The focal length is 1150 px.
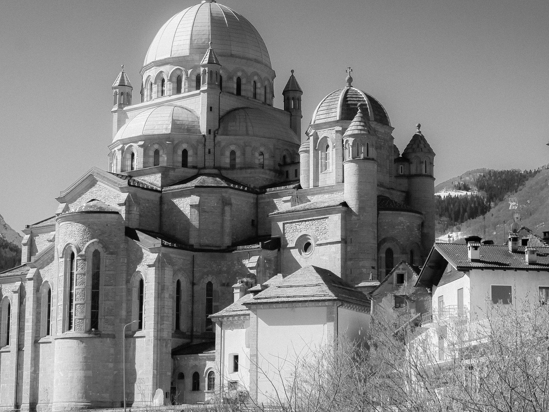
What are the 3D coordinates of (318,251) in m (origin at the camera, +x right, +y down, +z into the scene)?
(2.64, 2.73, 69.14)

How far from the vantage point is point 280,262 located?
71431 mm

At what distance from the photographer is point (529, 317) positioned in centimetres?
3733

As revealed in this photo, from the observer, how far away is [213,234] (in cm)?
7371

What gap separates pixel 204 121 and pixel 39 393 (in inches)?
839

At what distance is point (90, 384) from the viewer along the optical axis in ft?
224

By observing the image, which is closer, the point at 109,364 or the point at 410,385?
the point at 410,385

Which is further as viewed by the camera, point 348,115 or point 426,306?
point 348,115

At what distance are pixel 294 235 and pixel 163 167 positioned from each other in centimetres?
1164

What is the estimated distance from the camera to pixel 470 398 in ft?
87.9

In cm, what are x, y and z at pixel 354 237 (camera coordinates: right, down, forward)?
(474, 190, 6817)

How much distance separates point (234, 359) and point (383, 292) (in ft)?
28.9

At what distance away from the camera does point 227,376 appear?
6159 centimetres

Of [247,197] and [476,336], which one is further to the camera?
[247,197]

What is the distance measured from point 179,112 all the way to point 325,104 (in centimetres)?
1239

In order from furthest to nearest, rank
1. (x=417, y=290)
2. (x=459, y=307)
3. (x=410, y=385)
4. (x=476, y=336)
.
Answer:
1. (x=417, y=290)
2. (x=459, y=307)
3. (x=476, y=336)
4. (x=410, y=385)

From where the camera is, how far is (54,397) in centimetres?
6866

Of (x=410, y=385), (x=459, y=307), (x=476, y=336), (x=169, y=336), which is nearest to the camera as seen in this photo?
(x=410, y=385)

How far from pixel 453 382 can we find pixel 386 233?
39045 millimetres

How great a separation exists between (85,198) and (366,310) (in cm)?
2802

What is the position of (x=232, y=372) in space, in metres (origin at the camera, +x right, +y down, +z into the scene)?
(-2.27, 8.91, 61.74)

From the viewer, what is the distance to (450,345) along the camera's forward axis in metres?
37.3

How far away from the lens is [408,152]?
75422mm
